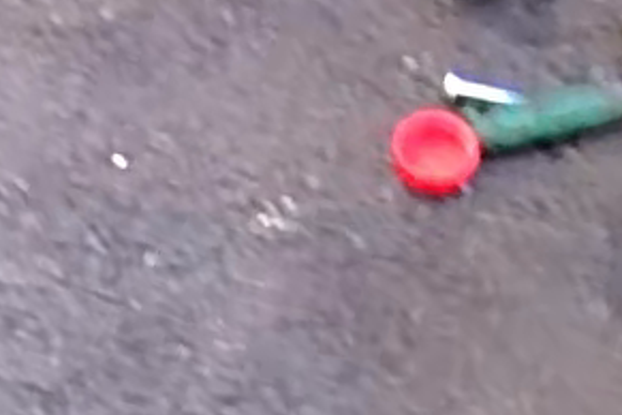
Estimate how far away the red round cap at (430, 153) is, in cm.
72.1
